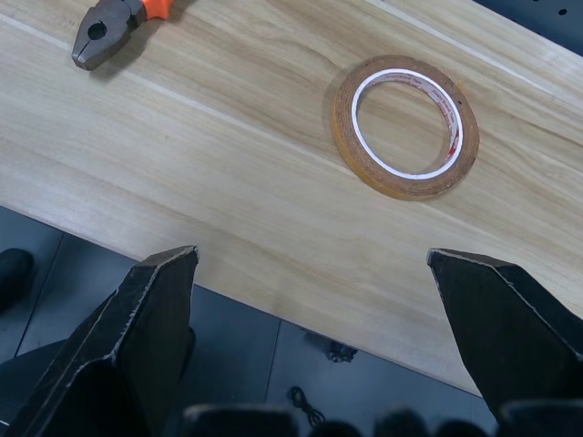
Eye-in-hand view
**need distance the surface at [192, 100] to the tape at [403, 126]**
Somewhere around 0.144 m.

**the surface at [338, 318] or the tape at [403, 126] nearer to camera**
I'd say the surface at [338, 318].

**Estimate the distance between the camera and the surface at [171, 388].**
0.074 m from the camera.

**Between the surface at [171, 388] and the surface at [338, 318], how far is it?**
0.147 m

